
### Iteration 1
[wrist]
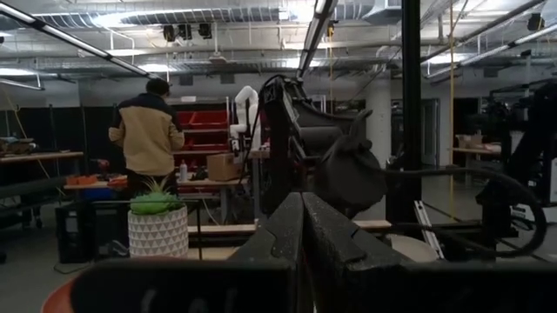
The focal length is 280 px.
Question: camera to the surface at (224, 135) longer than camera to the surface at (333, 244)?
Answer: Yes.

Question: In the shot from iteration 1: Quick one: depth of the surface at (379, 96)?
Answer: The depth is 4.83 meters.

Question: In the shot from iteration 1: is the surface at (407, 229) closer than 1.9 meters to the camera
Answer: Yes.


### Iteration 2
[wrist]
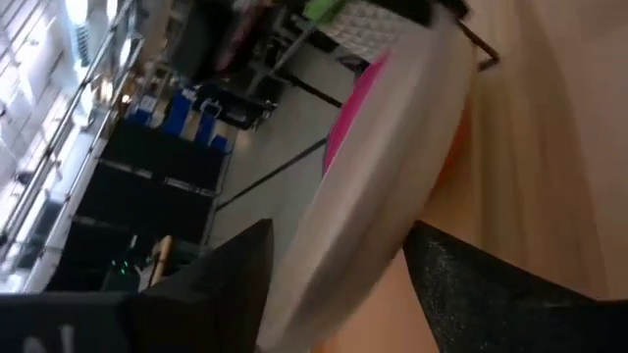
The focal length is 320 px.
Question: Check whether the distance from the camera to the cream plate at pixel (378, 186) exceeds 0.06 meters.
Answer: Yes.

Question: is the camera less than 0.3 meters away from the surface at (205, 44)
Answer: Yes.


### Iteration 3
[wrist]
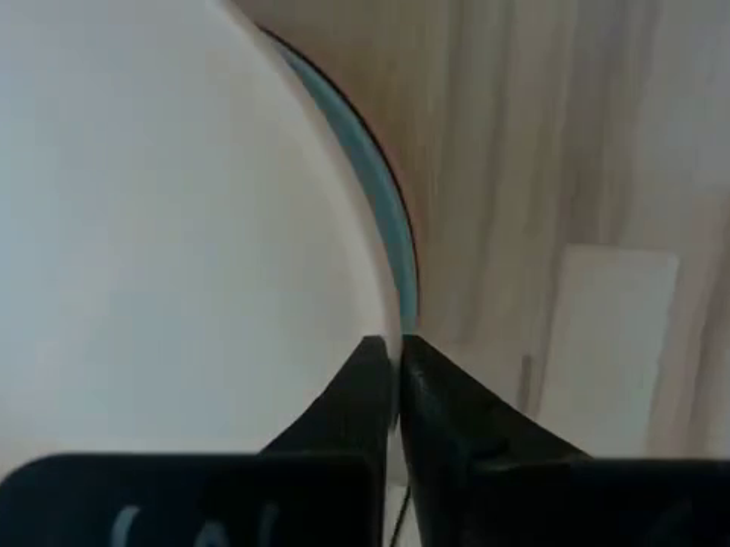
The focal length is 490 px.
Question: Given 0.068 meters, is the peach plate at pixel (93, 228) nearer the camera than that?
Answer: No.

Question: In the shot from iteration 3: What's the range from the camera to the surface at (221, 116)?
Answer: The depth is 0.12 meters.

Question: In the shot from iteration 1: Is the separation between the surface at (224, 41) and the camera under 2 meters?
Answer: No.

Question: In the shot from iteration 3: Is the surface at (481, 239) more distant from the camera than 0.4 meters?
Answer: No.

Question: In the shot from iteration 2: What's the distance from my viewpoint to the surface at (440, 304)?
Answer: Close to 0.08 meters.

